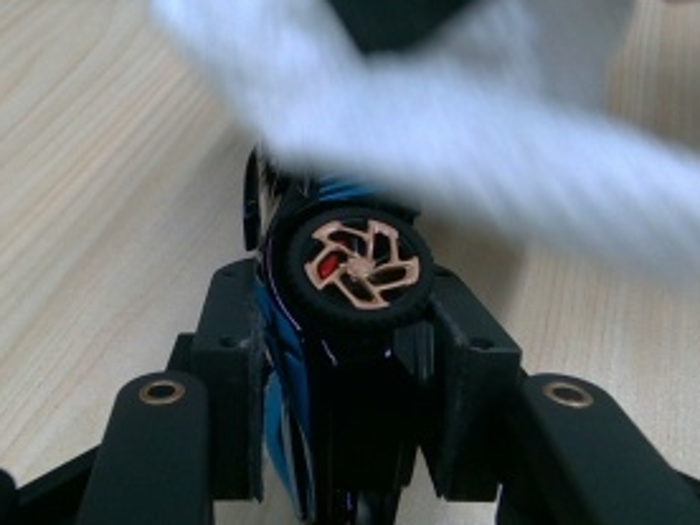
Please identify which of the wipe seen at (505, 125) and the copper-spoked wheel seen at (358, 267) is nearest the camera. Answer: The copper-spoked wheel.
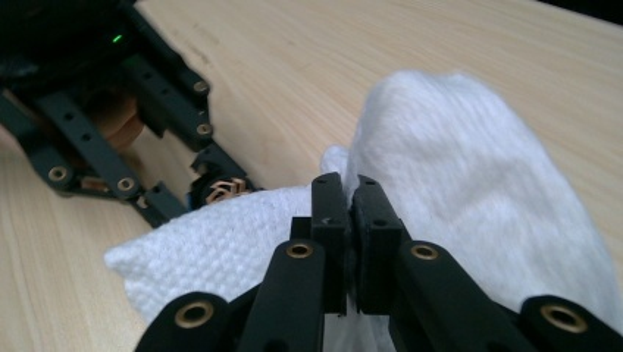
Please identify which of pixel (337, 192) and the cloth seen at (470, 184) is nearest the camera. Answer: Pixel (337, 192).
